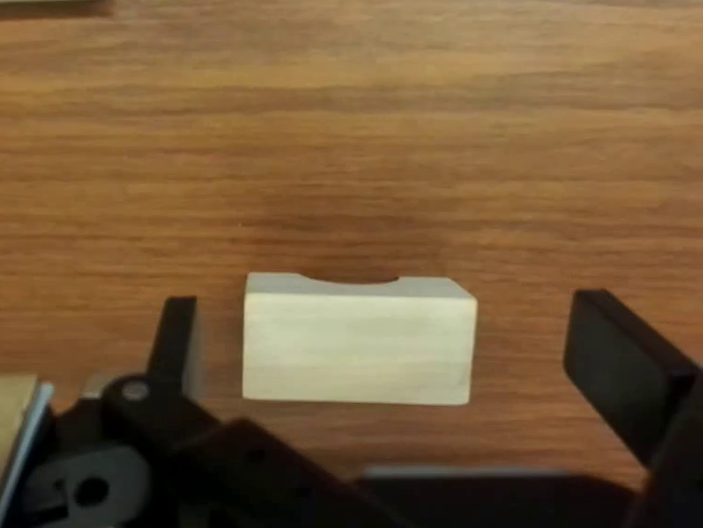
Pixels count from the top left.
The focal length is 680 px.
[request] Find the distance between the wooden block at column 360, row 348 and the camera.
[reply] 0.177 metres.
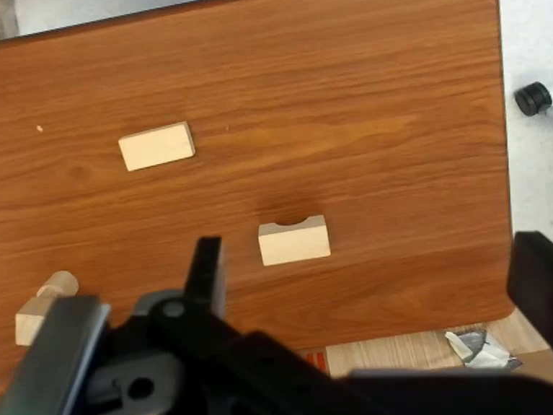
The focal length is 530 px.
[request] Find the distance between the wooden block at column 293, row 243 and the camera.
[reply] 0.472 metres.
